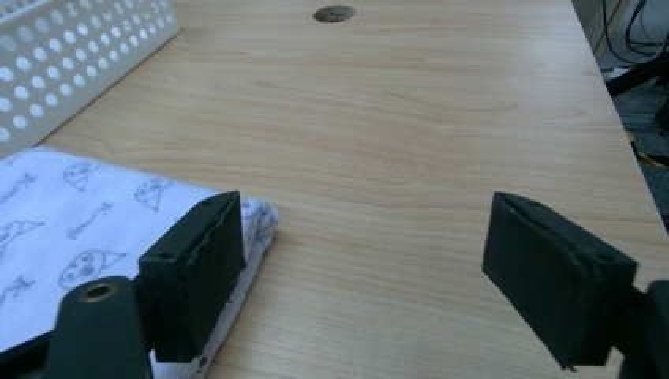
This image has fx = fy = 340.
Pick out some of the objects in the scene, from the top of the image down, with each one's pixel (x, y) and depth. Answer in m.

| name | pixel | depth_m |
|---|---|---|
| white perforated plastic basket | [56, 56] | 0.271 |
| white printed cloth | [67, 221] | 0.182 |

